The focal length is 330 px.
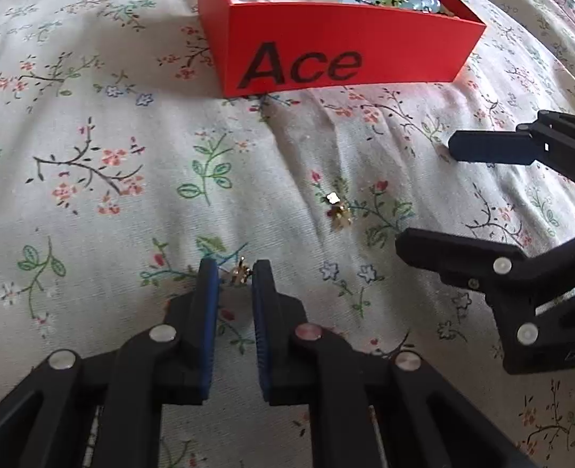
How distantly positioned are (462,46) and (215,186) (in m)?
0.187

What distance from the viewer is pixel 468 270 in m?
0.106

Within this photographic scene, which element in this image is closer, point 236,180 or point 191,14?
point 236,180

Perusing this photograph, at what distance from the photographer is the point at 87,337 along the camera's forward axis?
0.103 metres

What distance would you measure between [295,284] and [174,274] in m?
0.047

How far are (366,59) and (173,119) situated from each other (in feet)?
0.366

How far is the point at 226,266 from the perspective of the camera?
0.415 ft

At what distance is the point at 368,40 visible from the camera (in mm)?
149

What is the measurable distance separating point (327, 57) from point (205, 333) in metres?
0.146

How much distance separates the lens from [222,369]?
4.33 inches

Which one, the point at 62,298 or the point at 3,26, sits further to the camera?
the point at 3,26

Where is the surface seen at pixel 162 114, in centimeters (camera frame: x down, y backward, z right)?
(-6.0, -14.8, -6.2)

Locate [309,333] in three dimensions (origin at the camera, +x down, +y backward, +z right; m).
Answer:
(0.026, -0.083, 0.006)

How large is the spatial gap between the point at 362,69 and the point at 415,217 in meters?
0.090

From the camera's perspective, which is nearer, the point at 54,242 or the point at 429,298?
the point at 54,242

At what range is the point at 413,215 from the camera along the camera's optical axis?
0.148 m

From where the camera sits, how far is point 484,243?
105 millimetres

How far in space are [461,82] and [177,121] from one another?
0.681 feet

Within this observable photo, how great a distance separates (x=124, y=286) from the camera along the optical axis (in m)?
0.114

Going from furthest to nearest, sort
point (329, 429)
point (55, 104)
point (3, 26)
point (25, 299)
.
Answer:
point (3, 26)
point (55, 104)
point (25, 299)
point (329, 429)

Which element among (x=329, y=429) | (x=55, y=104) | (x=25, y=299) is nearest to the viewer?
(x=329, y=429)

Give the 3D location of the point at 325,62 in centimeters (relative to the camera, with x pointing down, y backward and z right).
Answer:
(-9.0, -15.8, 2.3)

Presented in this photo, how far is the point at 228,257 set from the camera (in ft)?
0.420
